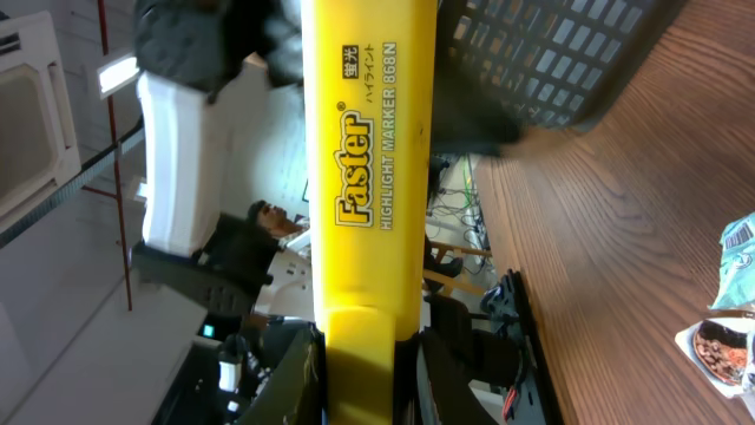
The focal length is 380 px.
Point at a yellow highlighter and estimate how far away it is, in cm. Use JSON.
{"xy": [368, 37], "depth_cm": 6.9}
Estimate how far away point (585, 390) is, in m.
0.393
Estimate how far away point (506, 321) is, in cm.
52.4
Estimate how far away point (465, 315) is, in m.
0.470
